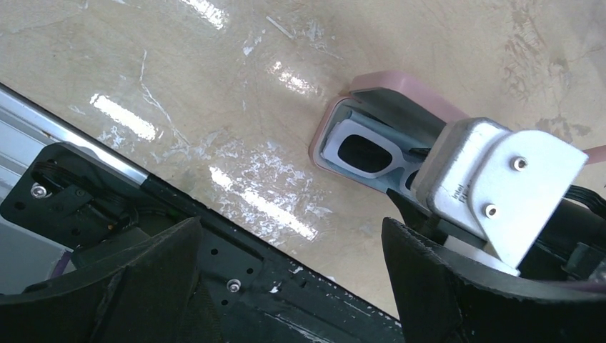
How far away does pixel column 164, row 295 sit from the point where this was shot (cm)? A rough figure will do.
about 11 cm
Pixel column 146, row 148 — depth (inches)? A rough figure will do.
about 10 in
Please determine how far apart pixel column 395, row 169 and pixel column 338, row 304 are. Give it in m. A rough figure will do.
about 0.17 m
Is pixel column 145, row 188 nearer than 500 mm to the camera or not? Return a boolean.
true
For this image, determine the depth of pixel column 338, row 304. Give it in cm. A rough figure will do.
about 35 cm
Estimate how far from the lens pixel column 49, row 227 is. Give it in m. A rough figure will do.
about 0.24 m
